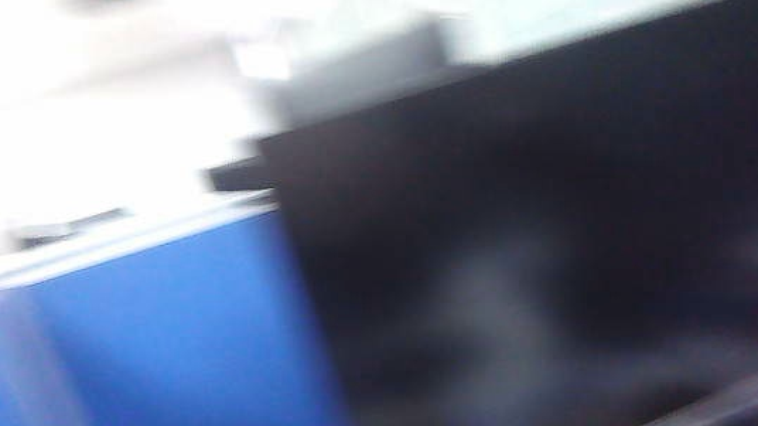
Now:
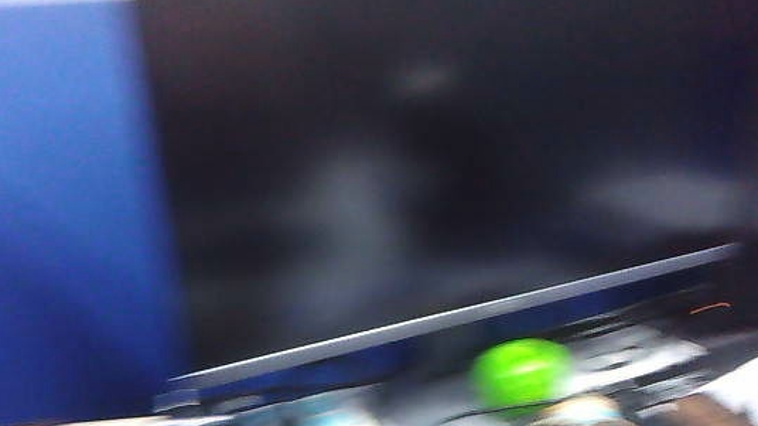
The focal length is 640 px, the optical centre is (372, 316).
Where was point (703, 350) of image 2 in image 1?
out of view
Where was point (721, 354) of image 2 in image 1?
out of view
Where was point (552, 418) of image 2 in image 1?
out of view
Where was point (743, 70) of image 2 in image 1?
out of view
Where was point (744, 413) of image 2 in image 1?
out of view
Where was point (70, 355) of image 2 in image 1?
out of view
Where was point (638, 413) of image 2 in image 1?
out of view
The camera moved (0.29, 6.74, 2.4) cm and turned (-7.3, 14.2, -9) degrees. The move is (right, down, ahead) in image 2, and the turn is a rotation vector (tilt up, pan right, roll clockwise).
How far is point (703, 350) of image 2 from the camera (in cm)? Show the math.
Same point in image 1: out of view, so can't triangulate
Depth by eye ≈ 80.3 cm
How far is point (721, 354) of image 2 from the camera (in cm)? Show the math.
Same point in image 1: out of view, so can't triangulate
Depth by eye ≈ 78.2 cm
